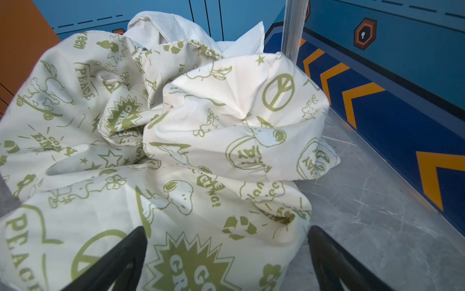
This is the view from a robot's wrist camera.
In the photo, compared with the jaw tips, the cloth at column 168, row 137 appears higher.
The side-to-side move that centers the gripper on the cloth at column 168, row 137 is 4.2 cm left.
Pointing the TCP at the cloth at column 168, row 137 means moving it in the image up.
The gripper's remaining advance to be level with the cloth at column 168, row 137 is 4.8 cm.
